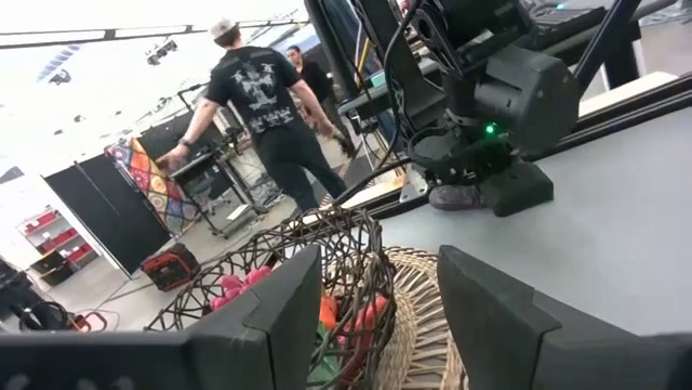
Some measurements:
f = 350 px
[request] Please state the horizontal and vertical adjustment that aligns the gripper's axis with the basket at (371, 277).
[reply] right: 0.6 cm, down: 9.0 cm
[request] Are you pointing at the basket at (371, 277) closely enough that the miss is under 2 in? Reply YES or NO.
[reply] NO
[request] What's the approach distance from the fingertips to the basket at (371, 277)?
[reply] 13.0 cm
